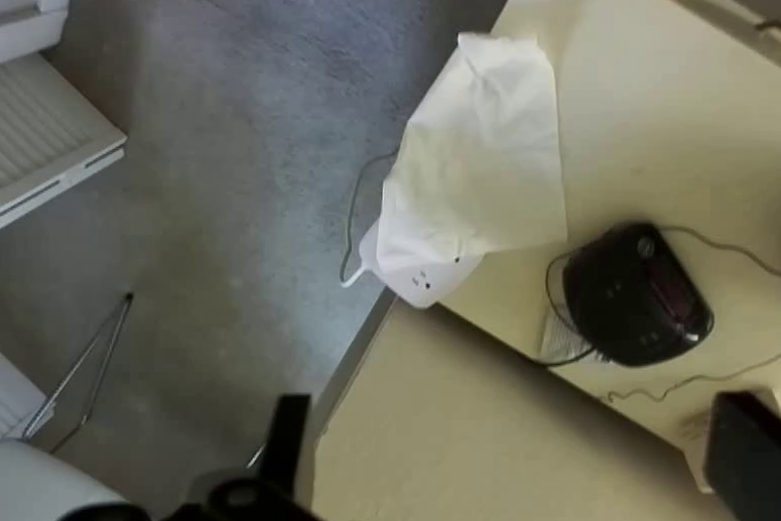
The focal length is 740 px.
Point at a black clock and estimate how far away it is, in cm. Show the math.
Pixel: (639, 292)
Edges: (591, 241), (669, 359)
Apparent span = sqrt((669 - 591)**2 + (359 - 241)**2) = 141 px
Physical span ~ 12.9 cm
Distance = focal length * physical span / apparent span = 740 * 12.9 / 141 = 67.7 cm
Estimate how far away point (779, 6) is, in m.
1.033
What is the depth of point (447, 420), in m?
0.710
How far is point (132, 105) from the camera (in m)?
1.611
